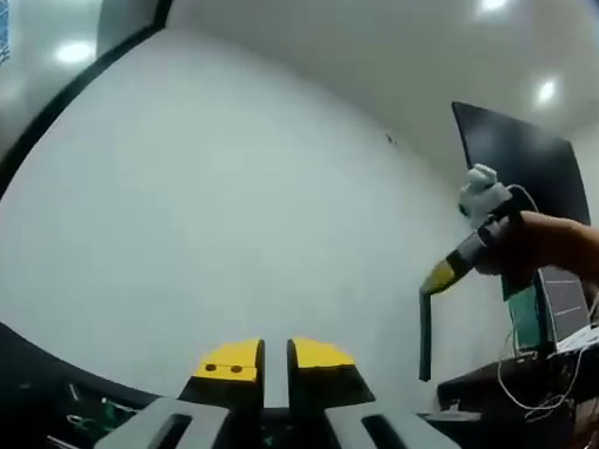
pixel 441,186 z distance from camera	1839 millimetres
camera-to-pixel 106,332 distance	421 millimetres
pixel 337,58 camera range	1256 millimetres
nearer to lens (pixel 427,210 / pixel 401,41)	pixel 401,41
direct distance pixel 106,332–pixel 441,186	2259 millimetres
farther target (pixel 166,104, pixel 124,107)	pixel 166,104
